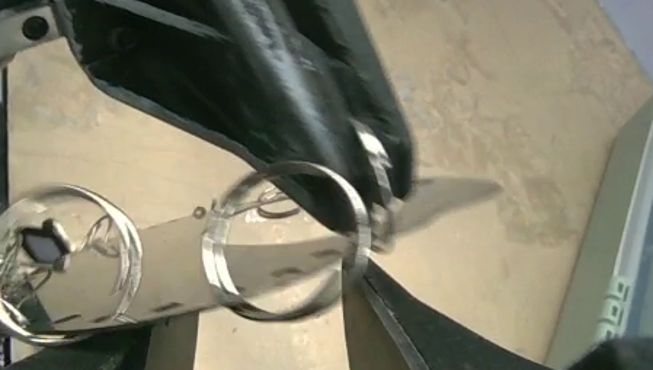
The depth at the plate at x=160, y=267 is 9.6 centimeters.
The range offset of the spot at x=163, y=112 beyond the spot at x=365, y=147 is 2.9 centimeters.
From the viewpoint of this photo, the spot at x=198, y=2 is 10.7 centimeters away.
